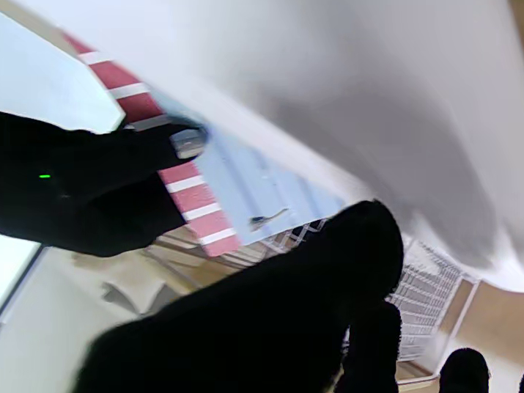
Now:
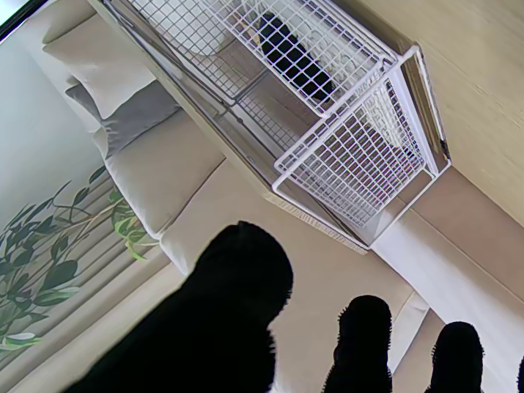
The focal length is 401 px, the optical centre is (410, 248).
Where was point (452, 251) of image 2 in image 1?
[519, 345]
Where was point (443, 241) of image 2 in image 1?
[505, 338]
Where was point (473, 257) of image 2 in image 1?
out of view
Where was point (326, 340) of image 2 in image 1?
out of view
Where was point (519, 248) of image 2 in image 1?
out of view
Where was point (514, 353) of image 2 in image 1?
out of view
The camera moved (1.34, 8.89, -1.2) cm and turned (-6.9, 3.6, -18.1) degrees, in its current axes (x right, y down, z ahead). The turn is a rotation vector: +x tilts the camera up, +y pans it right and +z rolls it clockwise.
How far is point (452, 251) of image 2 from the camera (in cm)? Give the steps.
In image 1: (519, 345)
Lens distortion: small
With the camera's turn undone = (519, 345) rotated by (6.9, -3.6, 18.1) degrees = (464, 319)
Parallax in y = 319 - 251 = 68 px
Pixels from centre = 319 - 248 = 71 px
Depth = (focal length * move down - pixels from centre * move ahead) / parallax = (401 * 8.89 - 71 * (-1.2)) / 68 = (3564.89 - (-85.2)) / 68 = 3650.09 / 68 = 53.7 cm
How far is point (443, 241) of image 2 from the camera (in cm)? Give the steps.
In image 1: (505, 338)
Lens distortion: small
With the camera's turn undone = (505, 338) rotated by (6.9, -3.6, 18.1) degrees = (453, 309)
Parallax in y = 309 - 241 = 68 px
Pixels from centre = 309 - 248 = 61 px
Depth = (focal length * move down - pixels from centre * move ahead) / parallax = (401 * 8.89 - 61 * (-1.2)) / 68 = (3564.89 - (-73.2)) / 68 = 3638.09 / 68 = 53.5 cm
